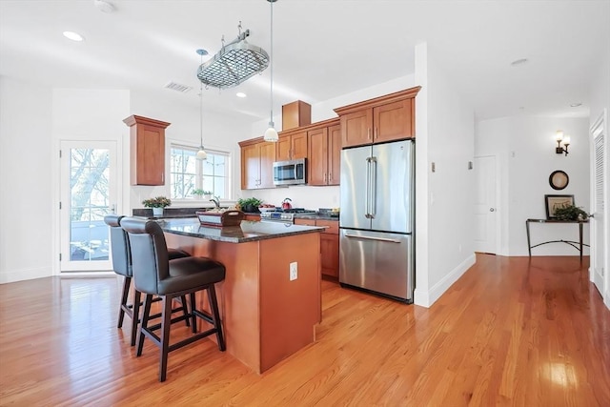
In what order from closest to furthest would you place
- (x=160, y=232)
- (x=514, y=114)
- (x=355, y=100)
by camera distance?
(x=160, y=232)
(x=355, y=100)
(x=514, y=114)

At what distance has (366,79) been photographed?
13.6 feet

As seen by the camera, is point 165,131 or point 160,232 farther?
point 165,131

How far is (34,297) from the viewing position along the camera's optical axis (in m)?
3.46

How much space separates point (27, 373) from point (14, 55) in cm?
367

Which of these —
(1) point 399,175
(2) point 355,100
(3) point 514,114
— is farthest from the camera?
(3) point 514,114

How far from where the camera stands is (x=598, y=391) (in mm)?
1782

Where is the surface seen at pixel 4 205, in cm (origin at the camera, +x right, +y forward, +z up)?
(-430, 412, -3)

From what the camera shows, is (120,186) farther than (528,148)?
No

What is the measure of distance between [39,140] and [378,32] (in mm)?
5058

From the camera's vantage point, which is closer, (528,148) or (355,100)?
(355,100)

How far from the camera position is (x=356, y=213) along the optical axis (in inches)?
143

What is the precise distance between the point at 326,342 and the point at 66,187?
15.4 ft

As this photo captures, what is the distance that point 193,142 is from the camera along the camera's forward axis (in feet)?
17.6

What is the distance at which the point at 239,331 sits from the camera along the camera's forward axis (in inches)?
83.0

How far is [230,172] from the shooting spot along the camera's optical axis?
237 inches

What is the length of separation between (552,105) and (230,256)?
6.07 m

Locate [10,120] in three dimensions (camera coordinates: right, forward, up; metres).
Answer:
(-4.24, 4.15, 1.19)

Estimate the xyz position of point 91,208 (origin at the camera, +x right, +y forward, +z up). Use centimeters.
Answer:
(-340, 461, -8)

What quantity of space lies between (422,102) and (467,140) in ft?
7.12

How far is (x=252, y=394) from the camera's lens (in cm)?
176

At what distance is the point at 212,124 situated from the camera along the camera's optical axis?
563 cm

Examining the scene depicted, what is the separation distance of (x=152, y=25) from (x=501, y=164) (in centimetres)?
639
